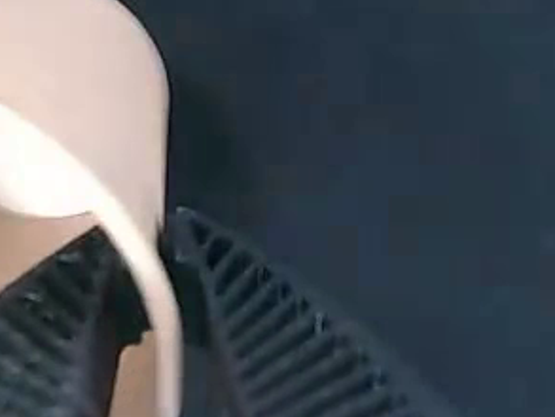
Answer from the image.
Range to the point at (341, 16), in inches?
8.5in
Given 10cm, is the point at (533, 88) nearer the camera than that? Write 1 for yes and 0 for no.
0
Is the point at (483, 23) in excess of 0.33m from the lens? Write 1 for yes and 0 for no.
0
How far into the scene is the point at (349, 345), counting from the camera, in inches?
4.2in
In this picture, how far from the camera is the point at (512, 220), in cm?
23.2cm
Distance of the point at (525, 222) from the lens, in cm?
23.3cm
